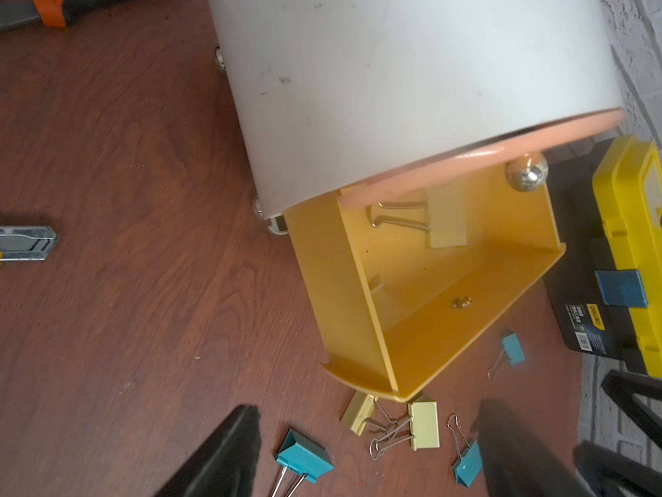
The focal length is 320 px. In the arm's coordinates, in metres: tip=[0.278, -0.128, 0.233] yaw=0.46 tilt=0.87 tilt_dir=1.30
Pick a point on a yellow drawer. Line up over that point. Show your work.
Yellow drawer: pixel (384, 285)
Where the gripper would land: (207, 324)
Gap right in the image ≈ 0.104 m
Gap up in the image ≈ 0.029 m
Image right, in the arm's axes = (cos(yaw), sin(yaw)) = (cos(0.46), sin(0.46)) = (0.896, 0.444)
Image up, in the arm's axes = (-sin(yaw), cos(yaw)) = (-0.444, 0.896)
Move = gap right * image right + gap up * image up = 0.104 * (0.896, 0.444) + 0.029 * (-0.444, 0.896) = (0.080, 0.072) m
New position = tip + move = (0.278, -0.128) + (0.080, 0.072) = (0.358, -0.056) m
Distance to move = sqrt(0.080^2 + 0.072^2) = 0.108 m
Already lined up (within 0.02 m)? 0.108 >= 0.02, so no
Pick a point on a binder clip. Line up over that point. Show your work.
Binder clip: pixel (303, 457)
Where the gripper would land: (207, 324)
Gap right in the image ≈ 0.085 m
Gap up in the image ≈ -0.118 m
Image right, in the arm's axes = (cos(yaw), sin(yaw)) = (cos(0.46), sin(0.46)) = (0.896, 0.444)
Image up, in the arm's axes = (-sin(yaw), cos(yaw)) = (-0.444, 0.896)
Move = gap right * image right + gap up * image up = 0.085 * (0.896, 0.444) + (-0.118) * (-0.444, 0.896) = (0.129, -0.068) m
New position = tip + move = (0.278, -0.128) + (0.129, -0.068) = (0.407, -0.196) m
Distance to move = sqrt(0.129^2 + (-0.068)^2) = 0.146 m
Already lined up (within 0.02 m)? 0.146 >= 0.02, so no
